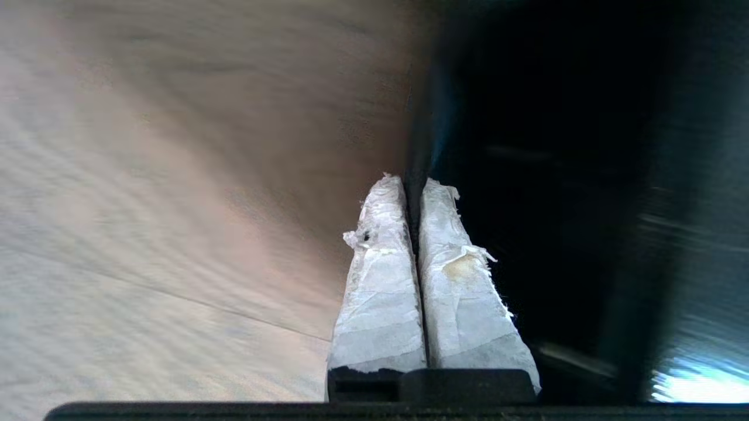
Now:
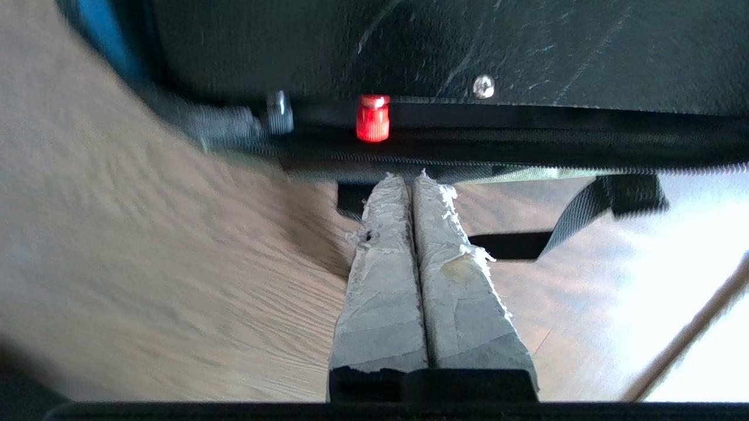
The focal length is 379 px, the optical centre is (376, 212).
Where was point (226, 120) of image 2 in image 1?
out of view
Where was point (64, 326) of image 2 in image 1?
out of view
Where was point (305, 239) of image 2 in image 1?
out of view
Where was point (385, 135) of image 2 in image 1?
out of view
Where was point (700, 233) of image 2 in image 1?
out of view
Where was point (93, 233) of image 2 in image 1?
out of view
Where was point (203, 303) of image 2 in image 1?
out of view
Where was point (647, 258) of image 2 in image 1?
out of view
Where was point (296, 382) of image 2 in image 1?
out of view
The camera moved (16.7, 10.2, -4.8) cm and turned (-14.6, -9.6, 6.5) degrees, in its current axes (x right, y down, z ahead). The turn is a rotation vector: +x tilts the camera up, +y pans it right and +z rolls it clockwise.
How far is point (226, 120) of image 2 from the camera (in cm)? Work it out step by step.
Match in image 1: out of view, so can't triangulate
Depth ≈ 16.0 cm
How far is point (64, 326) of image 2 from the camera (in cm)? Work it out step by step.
Match in image 1: out of view, so can't triangulate
Depth ≈ 40.5 cm
